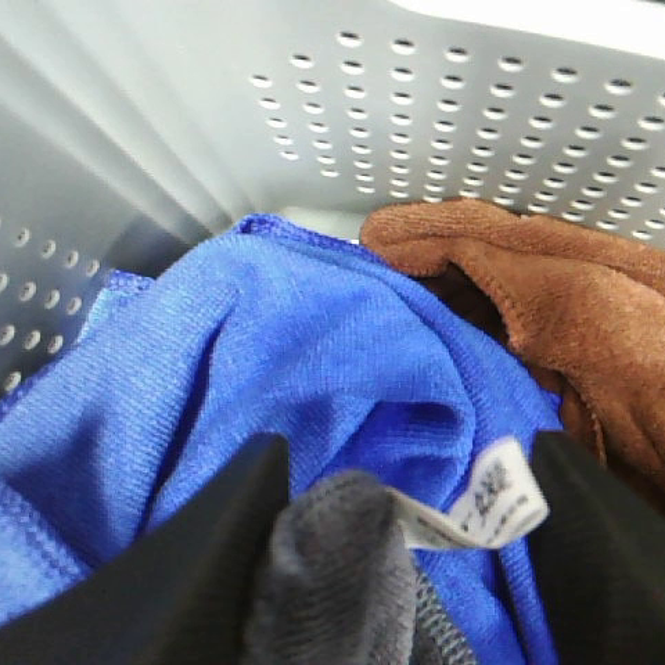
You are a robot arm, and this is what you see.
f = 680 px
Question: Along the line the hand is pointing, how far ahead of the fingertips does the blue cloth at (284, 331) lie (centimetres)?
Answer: Approx. 4.6 cm.

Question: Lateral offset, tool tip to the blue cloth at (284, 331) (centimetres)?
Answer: 2.8 cm left.

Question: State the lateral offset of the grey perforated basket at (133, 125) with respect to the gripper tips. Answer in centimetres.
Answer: 6.1 cm left.

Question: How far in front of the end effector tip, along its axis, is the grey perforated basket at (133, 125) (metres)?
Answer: Approx. 0.059 m.

